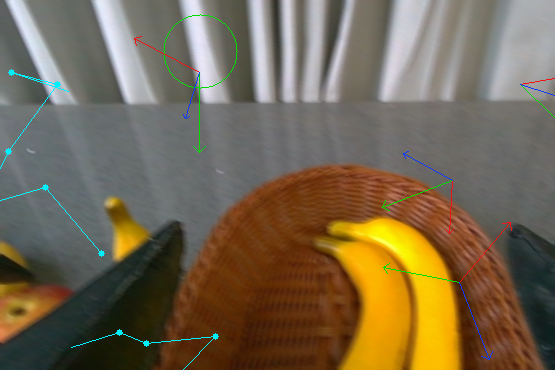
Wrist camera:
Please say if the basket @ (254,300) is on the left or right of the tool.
left
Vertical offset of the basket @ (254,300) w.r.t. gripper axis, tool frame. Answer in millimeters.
214 millimeters down
